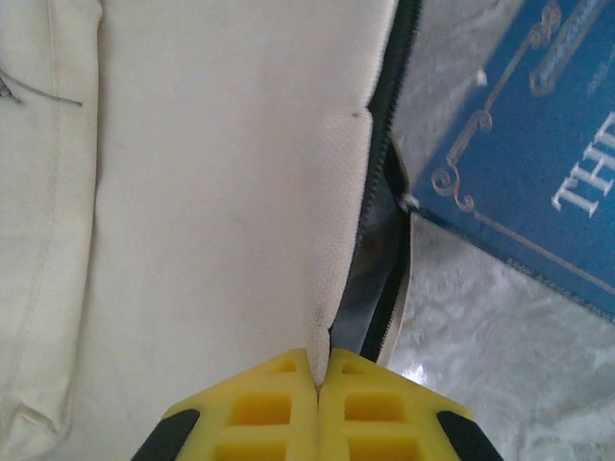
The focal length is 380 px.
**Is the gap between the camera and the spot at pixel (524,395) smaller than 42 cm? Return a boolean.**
true

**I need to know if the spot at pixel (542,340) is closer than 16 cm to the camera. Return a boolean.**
false

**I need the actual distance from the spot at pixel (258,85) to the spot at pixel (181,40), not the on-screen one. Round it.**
6 cm

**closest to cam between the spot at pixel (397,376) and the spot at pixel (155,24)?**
the spot at pixel (397,376)

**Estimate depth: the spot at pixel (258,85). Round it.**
21 cm

